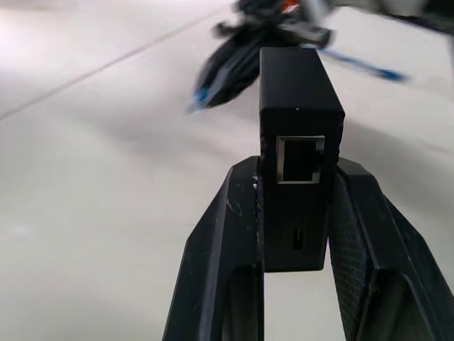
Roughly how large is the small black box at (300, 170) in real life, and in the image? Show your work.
True size ≈ 7.1 cm
Opposite edges: (300, 270), (302, 48)
Apparent size = √((302 - 300)² + (270 - 48)²) = 222 px
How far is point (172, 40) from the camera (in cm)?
38.8
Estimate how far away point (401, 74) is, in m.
0.45
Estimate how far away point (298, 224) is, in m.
0.09
